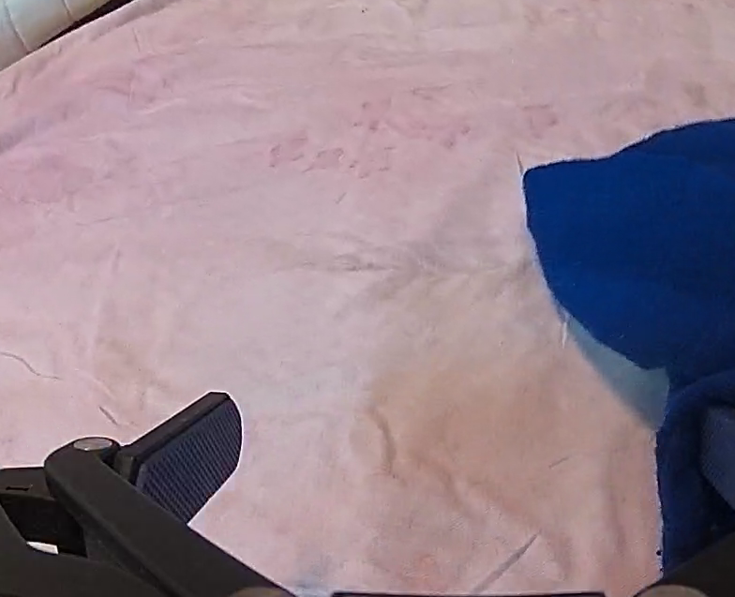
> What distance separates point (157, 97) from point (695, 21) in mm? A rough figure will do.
345 mm
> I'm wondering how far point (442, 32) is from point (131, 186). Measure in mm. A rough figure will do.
213 mm
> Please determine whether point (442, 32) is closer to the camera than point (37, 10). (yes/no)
yes
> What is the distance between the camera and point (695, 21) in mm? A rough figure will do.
372 mm
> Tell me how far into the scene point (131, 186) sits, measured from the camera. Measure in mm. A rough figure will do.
345 mm
